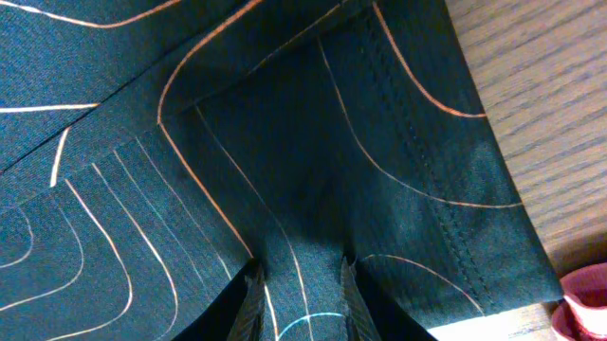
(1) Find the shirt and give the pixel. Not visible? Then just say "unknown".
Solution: (285, 162)
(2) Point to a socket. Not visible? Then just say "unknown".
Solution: unknown
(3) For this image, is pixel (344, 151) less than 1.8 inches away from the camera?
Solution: no
